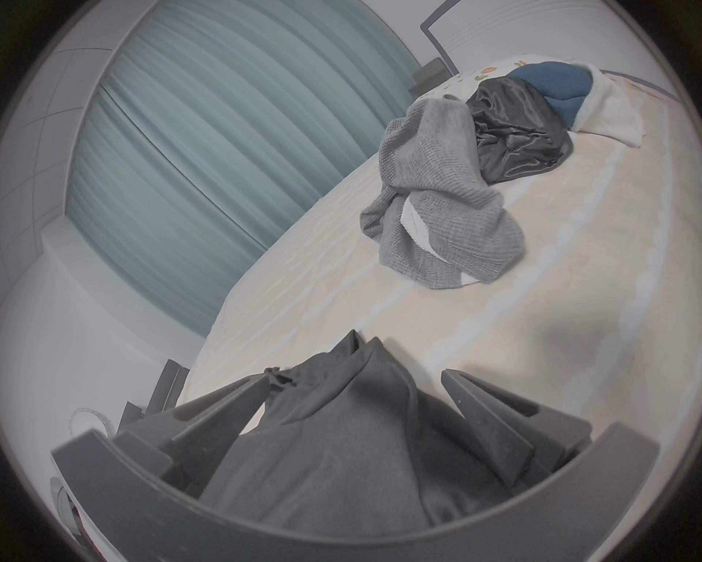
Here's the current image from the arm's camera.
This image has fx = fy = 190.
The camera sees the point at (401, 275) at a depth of 20.0 cm.
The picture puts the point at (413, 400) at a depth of 10.6 cm.
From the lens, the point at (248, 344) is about 37.3 cm away.
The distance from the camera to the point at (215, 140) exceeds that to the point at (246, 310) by 34.6 cm.
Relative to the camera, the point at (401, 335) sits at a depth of 15.6 cm.
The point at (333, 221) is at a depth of 49.7 cm.
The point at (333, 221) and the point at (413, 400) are 46.4 cm apart.
